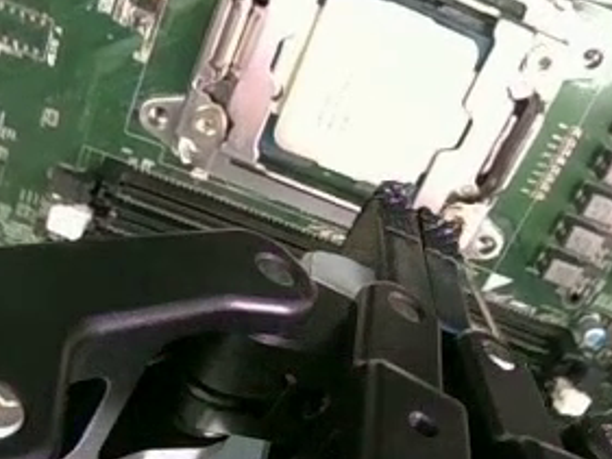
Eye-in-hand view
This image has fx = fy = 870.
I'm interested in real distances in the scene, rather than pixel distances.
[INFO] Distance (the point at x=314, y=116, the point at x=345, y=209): 2.9 cm
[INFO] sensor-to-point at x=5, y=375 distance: 7.6 cm
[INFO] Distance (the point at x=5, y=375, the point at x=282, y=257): 4.8 cm
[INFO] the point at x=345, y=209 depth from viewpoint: 23.1 cm
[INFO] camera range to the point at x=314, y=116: 21.5 cm
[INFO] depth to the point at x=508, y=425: 10.3 cm
